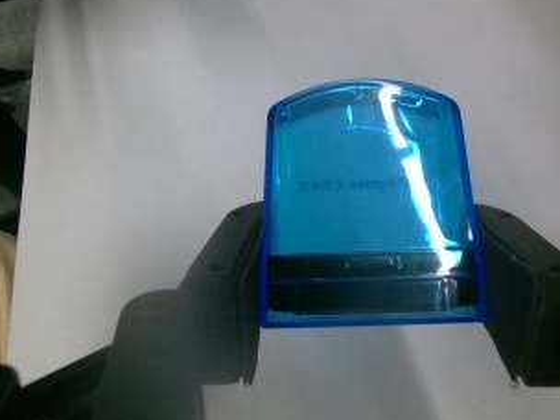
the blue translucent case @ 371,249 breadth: 44 mm
